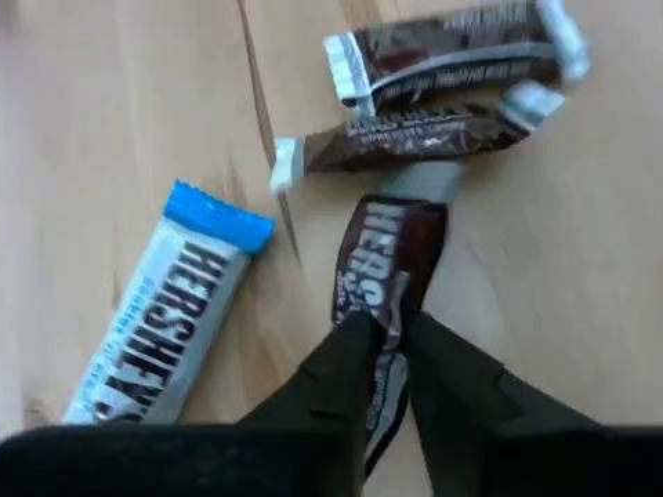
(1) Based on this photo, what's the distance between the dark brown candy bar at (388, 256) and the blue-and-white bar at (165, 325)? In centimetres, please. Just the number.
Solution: 6.0
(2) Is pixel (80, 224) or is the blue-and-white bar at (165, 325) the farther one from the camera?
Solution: pixel (80, 224)
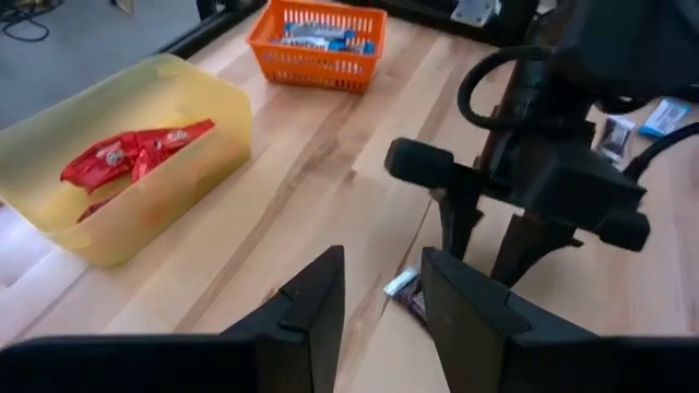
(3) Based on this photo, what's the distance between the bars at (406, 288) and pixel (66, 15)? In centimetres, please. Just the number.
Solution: 286.7
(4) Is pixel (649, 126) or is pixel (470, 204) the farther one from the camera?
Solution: pixel (649, 126)
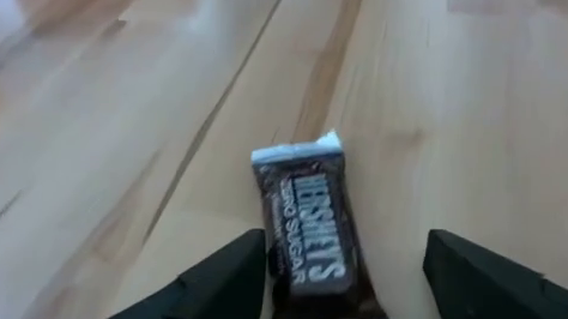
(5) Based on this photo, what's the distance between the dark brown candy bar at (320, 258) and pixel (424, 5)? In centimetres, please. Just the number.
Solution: 15.4
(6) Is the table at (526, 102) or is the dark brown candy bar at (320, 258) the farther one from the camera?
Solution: table
